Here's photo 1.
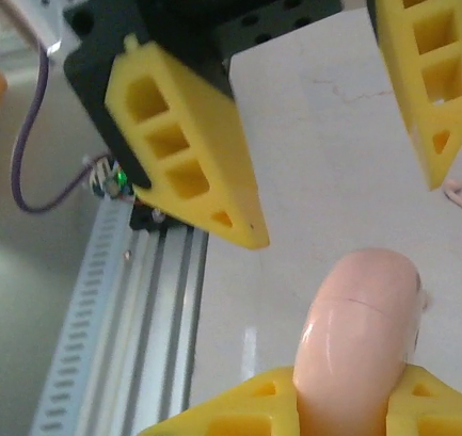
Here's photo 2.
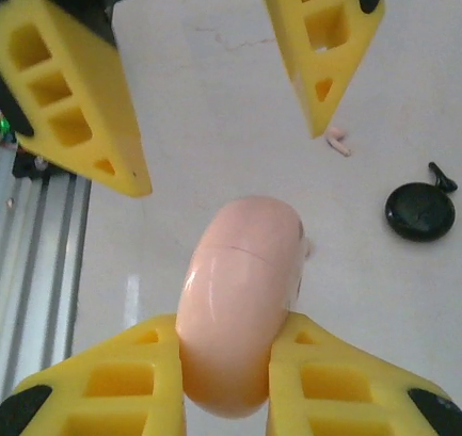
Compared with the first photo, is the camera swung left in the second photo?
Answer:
no
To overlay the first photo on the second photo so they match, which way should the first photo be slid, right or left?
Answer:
left
